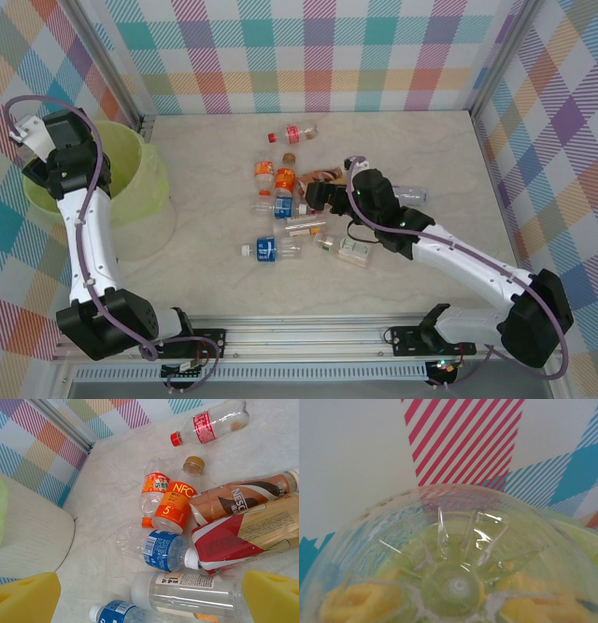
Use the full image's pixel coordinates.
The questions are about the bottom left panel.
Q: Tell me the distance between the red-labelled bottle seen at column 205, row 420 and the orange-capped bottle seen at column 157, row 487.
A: ~167 mm
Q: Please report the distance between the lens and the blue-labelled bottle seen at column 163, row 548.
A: ~278 mm
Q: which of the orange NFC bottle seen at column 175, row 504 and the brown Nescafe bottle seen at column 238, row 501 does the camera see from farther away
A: the orange NFC bottle
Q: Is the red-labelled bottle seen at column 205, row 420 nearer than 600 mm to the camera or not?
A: yep
